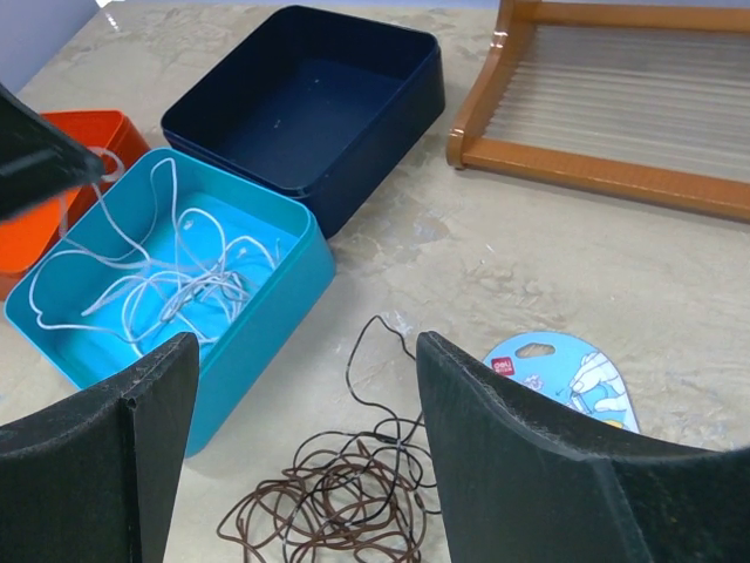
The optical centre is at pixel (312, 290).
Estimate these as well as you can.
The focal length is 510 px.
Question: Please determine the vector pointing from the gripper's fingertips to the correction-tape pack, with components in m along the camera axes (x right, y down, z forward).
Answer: (0.143, 0.028, 0.149)

